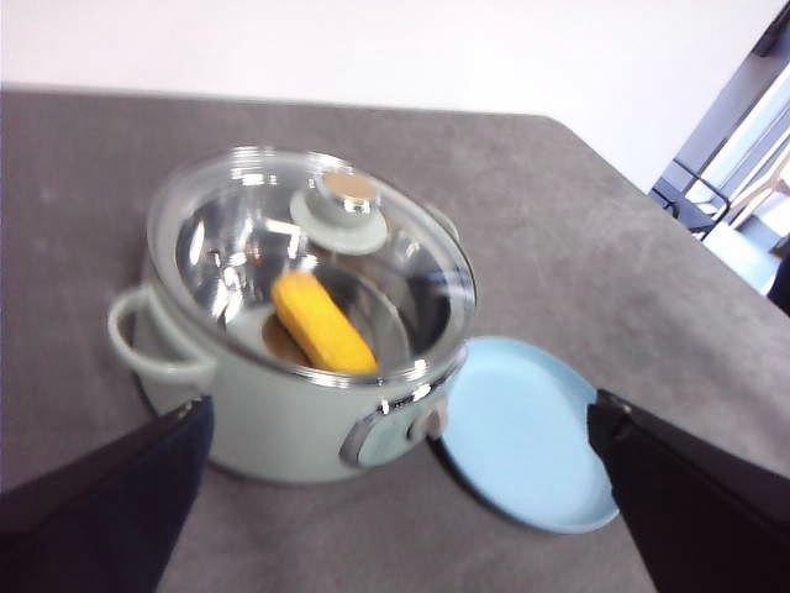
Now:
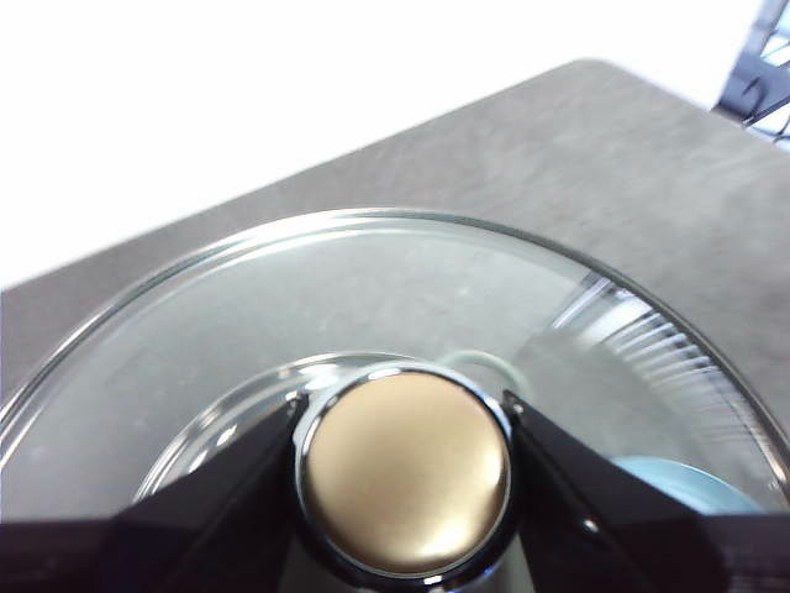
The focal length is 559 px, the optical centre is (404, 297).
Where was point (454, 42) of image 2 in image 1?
[456, 55]
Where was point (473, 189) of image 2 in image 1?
[440, 162]
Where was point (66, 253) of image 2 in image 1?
[101, 81]
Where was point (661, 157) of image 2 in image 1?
[584, 193]
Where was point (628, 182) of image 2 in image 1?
[556, 199]
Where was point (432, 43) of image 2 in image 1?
[440, 47]
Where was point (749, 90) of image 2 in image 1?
[668, 208]
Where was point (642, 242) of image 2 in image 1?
[555, 236]
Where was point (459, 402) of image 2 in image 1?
moved
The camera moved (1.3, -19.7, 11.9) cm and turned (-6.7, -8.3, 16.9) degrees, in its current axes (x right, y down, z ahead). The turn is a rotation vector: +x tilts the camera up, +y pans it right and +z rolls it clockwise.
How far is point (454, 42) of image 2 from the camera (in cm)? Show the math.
Match in image 1: (456, 55)
Lens distortion: small
With the camera's turn undone = (456, 55) rotated by (6.7, 8.3, -16.9) degrees = (455, -48)
Parallax in y = -48 - 42 = -90 px
Pixels from centre = -48 - 297 = -345 px
Depth = (focal length · move down - pixels from centre · move ahead) / parallax = (559 · (-19.7) - (-345) · 11.9) / (-90) = (-11012.3 - (-4105.5)) / (-90) = -6906.8 / (-90) = 76.7 cm
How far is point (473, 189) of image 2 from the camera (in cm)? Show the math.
Match in image 1: (440, 162)
Lens distortion: small
With the camera's turn undone = (440, 162) rotated by (6.7, 8.3, -16.9) degrees = (471, 71)
Parallax in y = 71 - 189 = -118 px
Pixels from centre = 71 - 297 = -226 px
Depth = (focal length · move down - pixels from centre · move ahead) / parallax = (559 · (-19.7) - (-226) · 11.9) / (-118) = (-11012.3 - (-2689.4)) / (-118) = -8322.9 / (-118) = 70.5 cm
